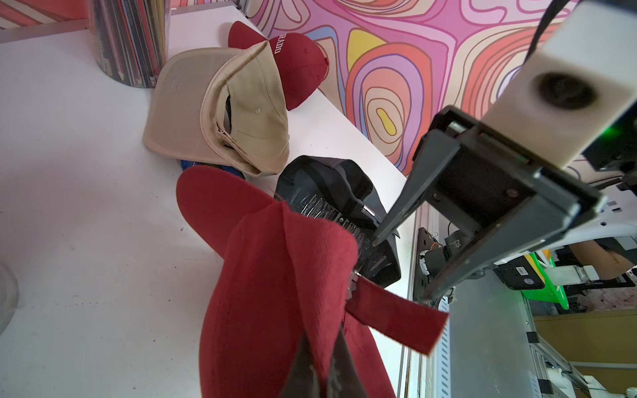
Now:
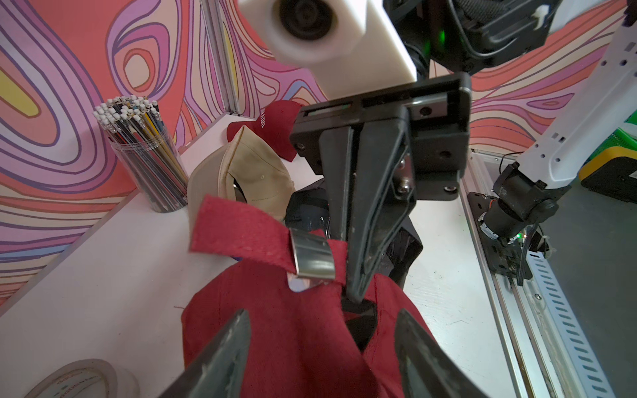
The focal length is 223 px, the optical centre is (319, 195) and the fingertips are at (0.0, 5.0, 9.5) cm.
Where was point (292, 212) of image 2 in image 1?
[288, 172]
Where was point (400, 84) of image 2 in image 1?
[556, 162]
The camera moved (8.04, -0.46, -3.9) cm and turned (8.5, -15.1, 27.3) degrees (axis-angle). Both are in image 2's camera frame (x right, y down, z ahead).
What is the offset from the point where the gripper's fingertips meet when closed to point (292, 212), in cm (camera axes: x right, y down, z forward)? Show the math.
In image 1: (288, 172)
Lens distortion: small
With the camera's turn undone = (288, 172) rotated by (-8.5, 15.1, -27.3) degrees = (346, 207)
Parallax in x = 346 − 292 = 54 px
Pixels from centre = 346 − 319 = 27 px
Depth = (focal length × move right − pixels from centre × move ahead) ÷ parallax = (223 × 8.04 − 27 × (-3.9)) ÷ 54 = (1792.92 − (-105.3)) ÷ 54 = 1898.22 ÷ 54 = 35.2 cm
Right of the camera ≈ -4.3 cm
Down from the camera ≈ 2.5 cm
From the fingertips = (right, down, depth) − fingertips = (-4.3, 2.5, 35.2) − (0.0, 5.0, 9.5) = (-4.3, -2.5, 25.7) cm
Between the fingers? no
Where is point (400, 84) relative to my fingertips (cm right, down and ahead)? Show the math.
In image 1: (556, 162)
Lens distortion: small
With the camera's turn undone = (556, 162) rotated by (-8.5, 15.1, -27.3) degrees = (652, 33)
Parallax in x = 652 − 400 = 252 px
Pixels from centre = 652 − 319 = 333 px
Depth = (focal length × move right − pixels from centre × move ahead) ÷ parallax = (223 × 8.04 − 333 × (-3.9)) ÷ 252 = (1792.92 − (-1298.7)) ÷ 252 = 3091.62 ÷ 252 = 12.3 cm
Right of the camera ≈ 4.4 cm
Down from the camera ≈ -5.7 cm
From the fingertips = (right, down, depth) − fingertips = (4.4, -5.7, 12.3) − (0.0, 5.0, 9.5) = (4.4, -10.7, 2.8) cm
Between the fingers? no
